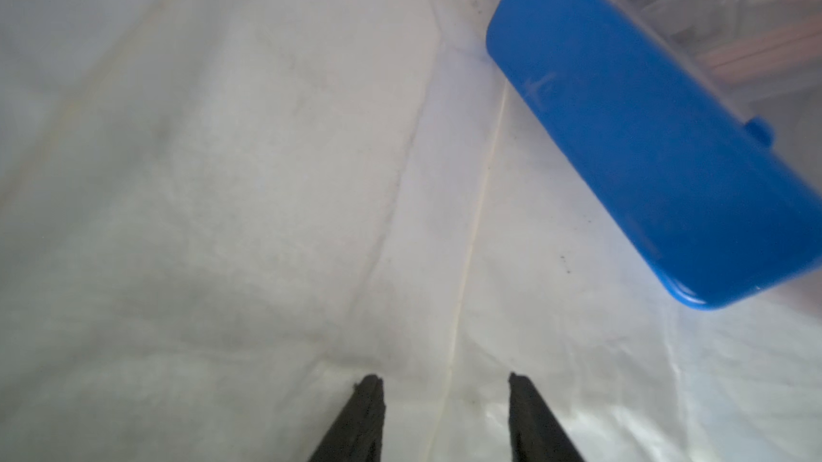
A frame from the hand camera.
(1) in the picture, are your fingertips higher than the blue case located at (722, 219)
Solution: no
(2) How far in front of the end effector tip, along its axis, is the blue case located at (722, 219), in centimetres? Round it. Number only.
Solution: 4
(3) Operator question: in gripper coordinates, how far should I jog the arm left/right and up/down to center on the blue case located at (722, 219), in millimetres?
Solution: 94 right / 37 up
